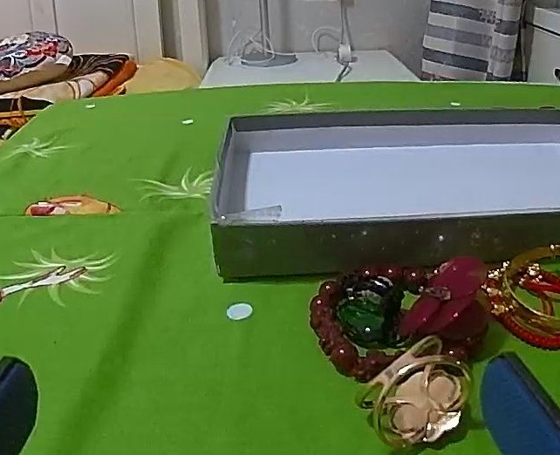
I'd like the distance from the camera to the spot at (361, 366).
Answer: 0.7 ft
depth from camera for the spot at (143, 30)
Answer: 4.8 ft
Point to the maroon flower ornament, then give the depth in feet. (Use NOT_FOUND if it's out of view.)
Answer: (450, 296), 0.7 ft
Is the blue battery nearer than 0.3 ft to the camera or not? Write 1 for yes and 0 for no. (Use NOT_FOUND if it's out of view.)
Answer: NOT_FOUND
